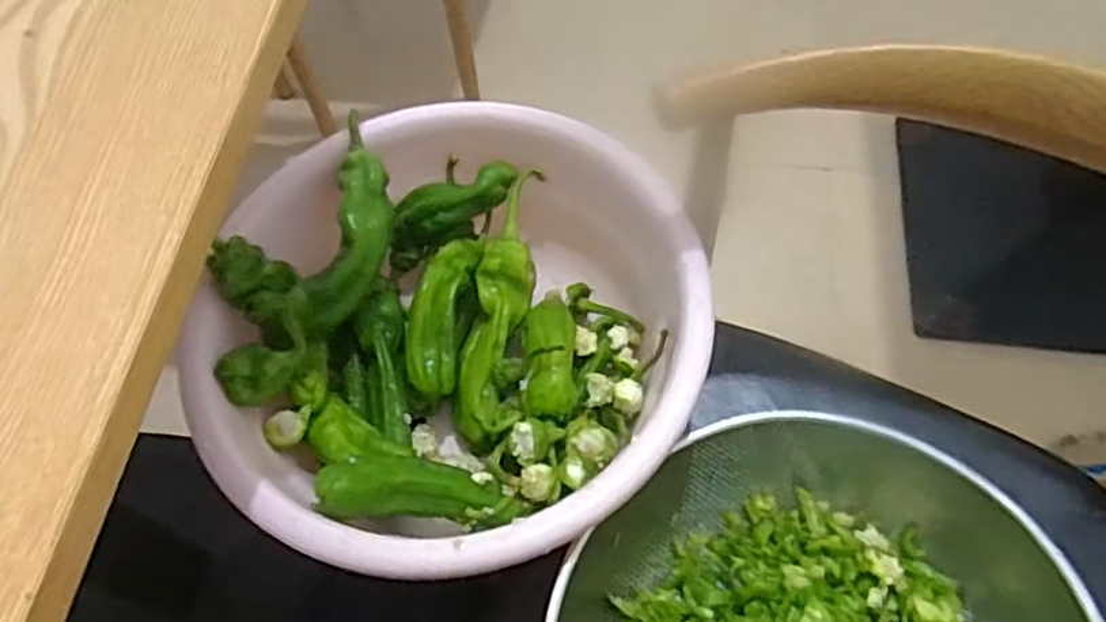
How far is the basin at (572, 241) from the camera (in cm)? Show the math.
Edge pixels: (176, 344), (714, 344)
Real size ≈ 38.8 cm
Size in pixels = 714 - 176 = 538 px
Focal length ≈ 810 px
Distance from the camera = focal length × real size / size in pixels = 810 × 38.8 / 538 = 58.4 cm
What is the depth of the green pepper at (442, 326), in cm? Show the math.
Edge pixels: (460, 238), (427, 398)
Real size ≈ 12.0 cm
Size in pixels = √((460 - 427)² + (398 - 238)²) = 163 px
Distance from the camera = focal length × real size / size in pixels = 810 × 12.0 / 163 = 59.6 cm
